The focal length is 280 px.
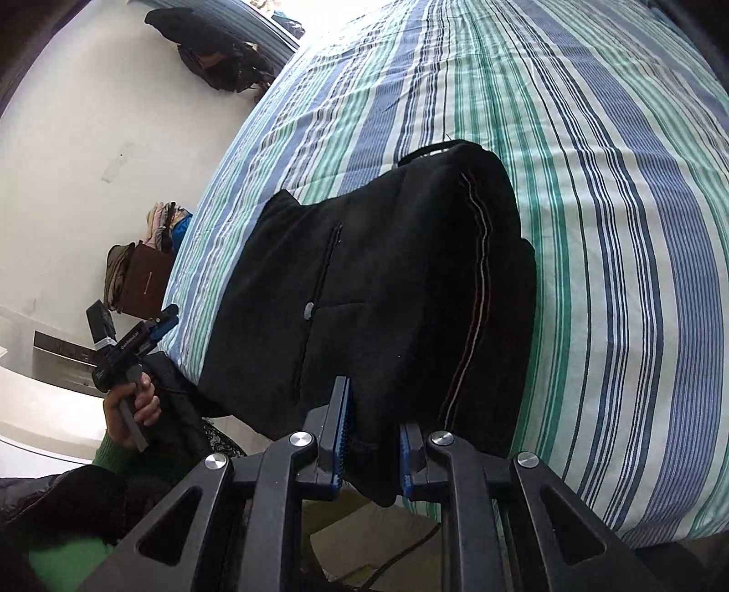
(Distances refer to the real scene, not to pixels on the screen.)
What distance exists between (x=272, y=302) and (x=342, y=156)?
225 millimetres

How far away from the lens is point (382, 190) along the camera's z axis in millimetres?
161

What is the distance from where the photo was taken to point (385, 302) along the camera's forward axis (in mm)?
118

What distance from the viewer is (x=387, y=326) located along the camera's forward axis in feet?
0.377

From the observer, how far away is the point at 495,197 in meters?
0.124

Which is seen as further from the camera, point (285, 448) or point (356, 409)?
point (356, 409)

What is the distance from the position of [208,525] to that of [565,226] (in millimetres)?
247

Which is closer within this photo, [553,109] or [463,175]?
[463,175]

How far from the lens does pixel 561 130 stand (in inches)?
6.80

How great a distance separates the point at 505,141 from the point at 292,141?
399 mm

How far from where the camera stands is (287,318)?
212 millimetres

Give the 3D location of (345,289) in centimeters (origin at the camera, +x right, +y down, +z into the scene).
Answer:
(-1.3, -1.4, 16.2)

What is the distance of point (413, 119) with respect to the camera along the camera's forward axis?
0.281 meters

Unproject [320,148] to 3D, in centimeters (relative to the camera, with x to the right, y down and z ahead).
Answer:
(-7.4, -25.3, 37.1)

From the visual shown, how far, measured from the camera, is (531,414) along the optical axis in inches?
5.90

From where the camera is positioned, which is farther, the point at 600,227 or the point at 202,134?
the point at 202,134

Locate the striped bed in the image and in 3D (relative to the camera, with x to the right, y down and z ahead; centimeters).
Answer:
[592, 182], at (18.0, -10.5, 15.2)

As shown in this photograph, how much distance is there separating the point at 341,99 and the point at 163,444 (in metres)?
0.636
